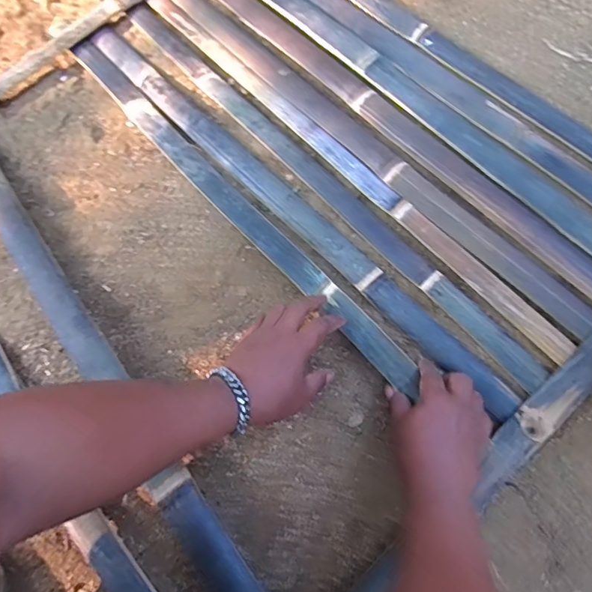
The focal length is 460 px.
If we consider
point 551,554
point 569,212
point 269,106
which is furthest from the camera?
point 269,106

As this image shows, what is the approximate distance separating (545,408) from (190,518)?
0.393 m

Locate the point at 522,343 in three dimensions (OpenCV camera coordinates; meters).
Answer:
(0.272, 0.057, 0.546)

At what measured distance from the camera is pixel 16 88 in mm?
722

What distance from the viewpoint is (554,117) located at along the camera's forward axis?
63.9cm

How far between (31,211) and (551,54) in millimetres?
803

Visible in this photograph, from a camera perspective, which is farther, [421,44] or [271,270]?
[421,44]

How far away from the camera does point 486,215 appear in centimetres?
59.7

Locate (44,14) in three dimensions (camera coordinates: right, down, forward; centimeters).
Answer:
(-42.8, -48.0, 79.6)

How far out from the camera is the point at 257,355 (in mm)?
463

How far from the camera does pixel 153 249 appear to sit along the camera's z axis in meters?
0.628

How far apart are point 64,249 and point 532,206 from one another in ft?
2.057

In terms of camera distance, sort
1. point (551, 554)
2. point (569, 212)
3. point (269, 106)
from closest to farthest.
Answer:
point (551, 554)
point (569, 212)
point (269, 106)

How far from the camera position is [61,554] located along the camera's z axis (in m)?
0.517

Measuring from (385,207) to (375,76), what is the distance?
0.217 metres

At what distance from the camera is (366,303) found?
0.579 m

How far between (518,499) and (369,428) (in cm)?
17.3

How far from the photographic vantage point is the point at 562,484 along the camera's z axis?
19.35 inches

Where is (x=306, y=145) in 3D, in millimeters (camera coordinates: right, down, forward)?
(15, -216, 659)

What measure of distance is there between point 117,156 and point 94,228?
119mm

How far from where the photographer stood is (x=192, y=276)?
2.003ft

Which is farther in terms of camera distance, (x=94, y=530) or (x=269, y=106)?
(x=269, y=106)

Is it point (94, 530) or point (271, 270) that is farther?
point (271, 270)
